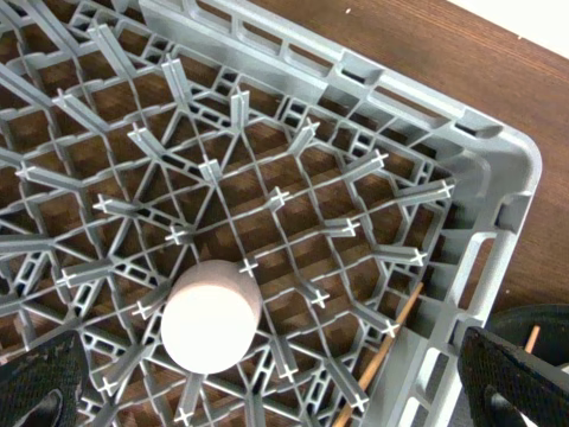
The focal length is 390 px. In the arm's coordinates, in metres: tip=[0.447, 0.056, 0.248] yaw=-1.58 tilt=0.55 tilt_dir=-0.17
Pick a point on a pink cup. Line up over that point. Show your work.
Pink cup: at (211, 314)
Spot straight below the gripper: (249, 282)
Offset right in the picture ≈ -0.024 m
Offset up in the picture ≈ -0.016 m
Picture right, in the arm's axes = (cos(yaw), sin(yaw)) = (cos(-1.58), sin(-1.58)) = (-0.009, -1.000)
Picture up, in the arm's axes = (-sin(yaw), cos(yaw)) = (1.000, -0.009)
Move = offset right × picture right + offset up × picture up = -0.024 × (-0.009, -1.000) + (-0.016) × (1.000, -0.009) = (-0.016, 0.024) m
Target = tip + move = (0.447, 0.056) + (-0.016, 0.024) = (0.431, 0.080) m
Length of the move = √((-0.016)² + 0.024²) = 0.029 m
Lined up already (within 0.02 m)? 0.029 ≥ 0.02, so no
